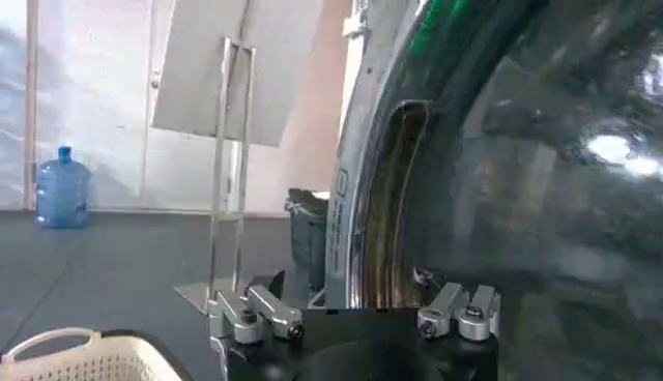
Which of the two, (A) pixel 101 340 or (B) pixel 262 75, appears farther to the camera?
(B) pixel 262 75

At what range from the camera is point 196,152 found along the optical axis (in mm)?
3041

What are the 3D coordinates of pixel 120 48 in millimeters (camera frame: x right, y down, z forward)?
(-1724, -1195, 2722)

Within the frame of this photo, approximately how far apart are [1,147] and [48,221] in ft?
2.682

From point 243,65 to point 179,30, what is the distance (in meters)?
0.266

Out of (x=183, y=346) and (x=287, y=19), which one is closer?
(x=183, y=346)

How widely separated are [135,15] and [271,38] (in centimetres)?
204.8

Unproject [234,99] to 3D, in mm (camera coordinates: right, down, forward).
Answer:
(-413, -398, 1400)

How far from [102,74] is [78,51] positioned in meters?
0.209

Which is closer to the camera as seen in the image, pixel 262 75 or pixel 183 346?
pixel 183 346

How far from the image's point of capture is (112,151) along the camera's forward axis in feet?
8.989

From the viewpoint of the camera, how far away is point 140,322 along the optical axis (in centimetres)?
112.2

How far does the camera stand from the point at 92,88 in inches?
104.38

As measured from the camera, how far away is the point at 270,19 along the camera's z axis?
1.411 metres

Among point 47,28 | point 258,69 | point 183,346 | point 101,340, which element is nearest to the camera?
point 101,340

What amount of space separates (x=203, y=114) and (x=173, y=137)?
184.4 cm

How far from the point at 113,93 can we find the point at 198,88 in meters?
1.946

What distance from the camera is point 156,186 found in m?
2.909

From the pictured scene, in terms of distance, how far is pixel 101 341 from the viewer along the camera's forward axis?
2.063 ft

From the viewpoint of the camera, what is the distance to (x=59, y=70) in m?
2.545

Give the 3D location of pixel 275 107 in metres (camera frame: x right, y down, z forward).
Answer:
(-0.273, -0.406, 1.544)

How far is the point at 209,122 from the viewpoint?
4.483 feet

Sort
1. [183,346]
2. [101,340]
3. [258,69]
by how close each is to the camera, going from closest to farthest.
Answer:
[101,340] < [183,346] < [258,69]
